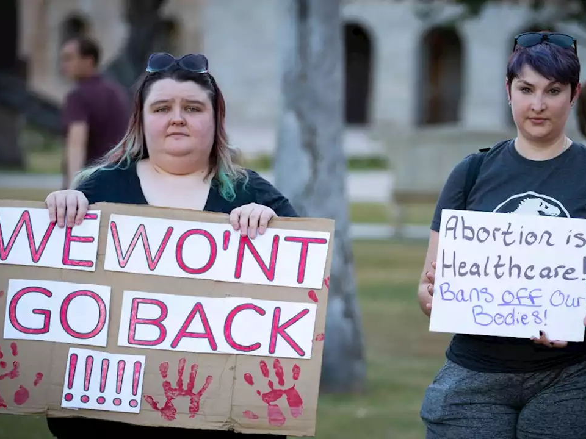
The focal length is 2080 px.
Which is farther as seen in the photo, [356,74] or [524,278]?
[356,74]

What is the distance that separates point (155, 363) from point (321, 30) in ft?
25.0

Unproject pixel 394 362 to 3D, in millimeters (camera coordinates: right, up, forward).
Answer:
(735, -1041, 15127)

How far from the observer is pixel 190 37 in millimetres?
66386

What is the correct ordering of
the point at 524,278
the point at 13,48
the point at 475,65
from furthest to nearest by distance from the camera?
1. the point at 475,65
2. the point at 13,48
3. the point at 524,278

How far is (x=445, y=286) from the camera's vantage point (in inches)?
233

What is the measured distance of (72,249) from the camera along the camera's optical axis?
6241 millimetres

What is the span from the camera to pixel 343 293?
43.6 feet

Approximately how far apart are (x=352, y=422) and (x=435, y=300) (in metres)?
6.11

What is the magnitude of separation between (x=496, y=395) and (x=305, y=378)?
1.92ft

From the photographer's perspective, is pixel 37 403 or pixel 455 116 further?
pixel 455 116

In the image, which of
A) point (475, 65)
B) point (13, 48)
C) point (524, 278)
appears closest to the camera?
point (524, 278)

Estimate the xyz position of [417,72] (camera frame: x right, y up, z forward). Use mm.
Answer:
(3828, 4525, 64090)

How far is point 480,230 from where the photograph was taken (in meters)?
5.90

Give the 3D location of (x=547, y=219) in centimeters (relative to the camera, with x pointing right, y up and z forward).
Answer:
(71, 0, 581)

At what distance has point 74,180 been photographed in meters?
6.48

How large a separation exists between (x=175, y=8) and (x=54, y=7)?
4779 mm

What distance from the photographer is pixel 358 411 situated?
1244 cm

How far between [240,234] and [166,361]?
1.43ft

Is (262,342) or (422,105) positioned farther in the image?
(422,105)

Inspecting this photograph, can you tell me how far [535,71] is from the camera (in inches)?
230

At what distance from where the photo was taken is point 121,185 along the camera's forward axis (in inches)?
248

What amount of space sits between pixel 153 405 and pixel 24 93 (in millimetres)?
18209
